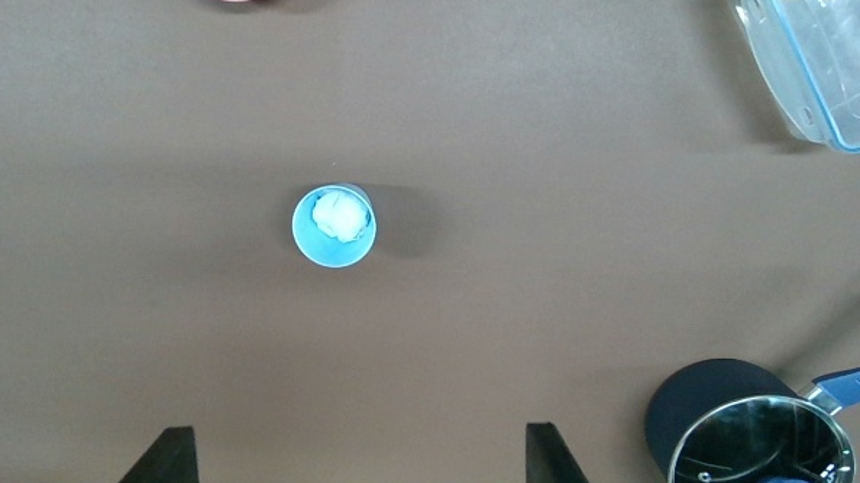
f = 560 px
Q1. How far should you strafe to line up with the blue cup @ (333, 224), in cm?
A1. 5.3 cm to the left.

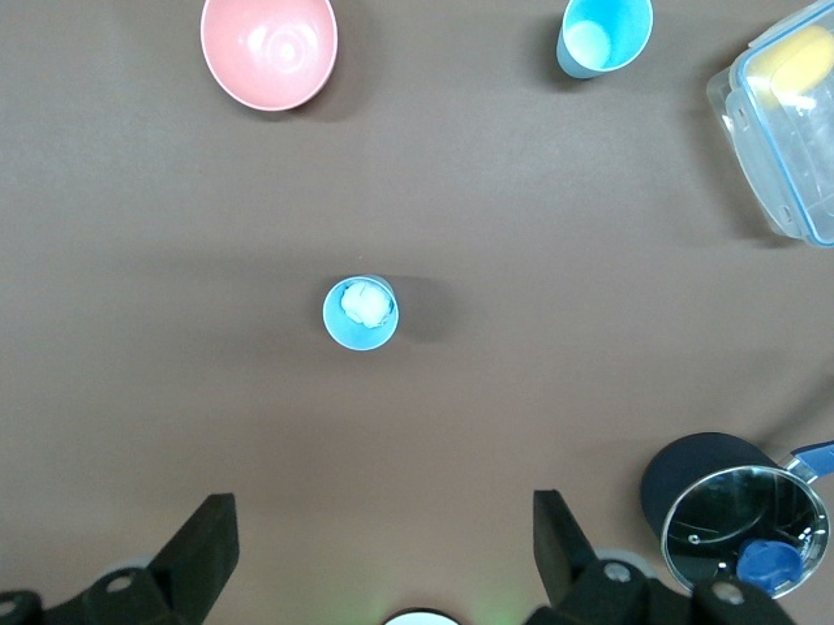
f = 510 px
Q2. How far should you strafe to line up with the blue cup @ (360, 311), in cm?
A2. 5.3 cm to the left.

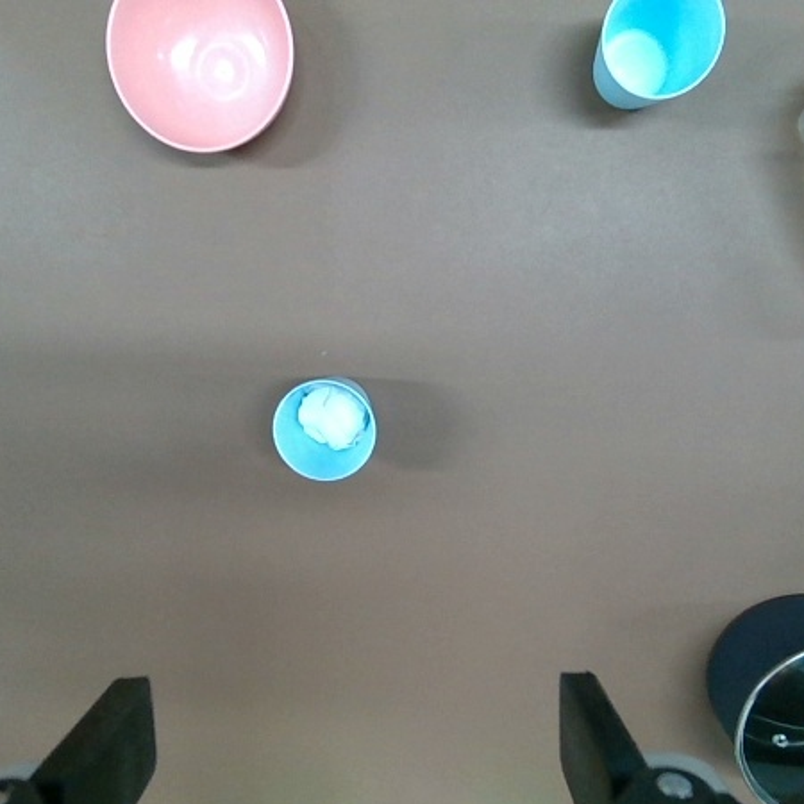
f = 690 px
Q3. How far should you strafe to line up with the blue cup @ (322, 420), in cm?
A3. 5.3 cm to the left.

